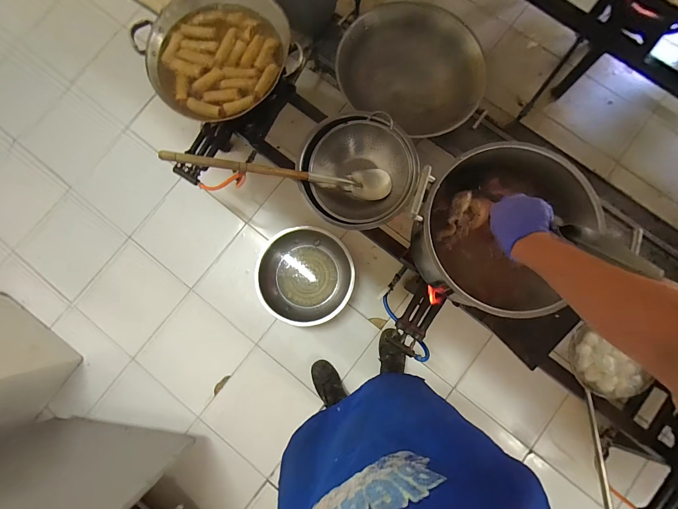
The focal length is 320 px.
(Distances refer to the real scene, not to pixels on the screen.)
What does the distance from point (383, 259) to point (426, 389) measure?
70.6cm

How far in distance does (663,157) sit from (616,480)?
1.372m

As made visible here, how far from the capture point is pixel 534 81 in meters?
1.402

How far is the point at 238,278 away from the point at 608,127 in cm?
183.8

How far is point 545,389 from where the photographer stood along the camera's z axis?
1283 millimetres

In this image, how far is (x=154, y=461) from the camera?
1088mm

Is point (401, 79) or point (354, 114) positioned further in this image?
point (401, 79)

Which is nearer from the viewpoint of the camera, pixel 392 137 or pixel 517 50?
pixel 392 137

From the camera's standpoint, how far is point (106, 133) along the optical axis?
1487 mm

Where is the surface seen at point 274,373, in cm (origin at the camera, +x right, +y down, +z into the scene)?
(-27.2, 50.5, 133.7)

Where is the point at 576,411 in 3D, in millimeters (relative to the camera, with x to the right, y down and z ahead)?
(937, 619, 1242)

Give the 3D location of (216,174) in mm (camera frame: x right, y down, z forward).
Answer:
(-460, -300, 1182)

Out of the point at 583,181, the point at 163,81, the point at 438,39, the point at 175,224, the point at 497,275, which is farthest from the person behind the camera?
the point at 175,224

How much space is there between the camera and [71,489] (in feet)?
3.068

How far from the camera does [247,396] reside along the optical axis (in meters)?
1.325

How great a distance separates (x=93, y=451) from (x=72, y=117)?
144.2 cm

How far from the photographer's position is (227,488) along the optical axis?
127.5 centimetres

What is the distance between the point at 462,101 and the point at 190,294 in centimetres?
146.0

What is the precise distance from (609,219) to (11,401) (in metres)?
2.515

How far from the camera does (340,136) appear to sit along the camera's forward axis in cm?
103.0

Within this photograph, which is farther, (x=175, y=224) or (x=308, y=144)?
(x=175, y=224)

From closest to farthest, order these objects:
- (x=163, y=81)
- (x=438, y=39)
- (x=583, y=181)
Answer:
(x=583, y=181), (x=163, y=81), (x=438, y=39)

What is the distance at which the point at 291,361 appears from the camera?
1.340 meters
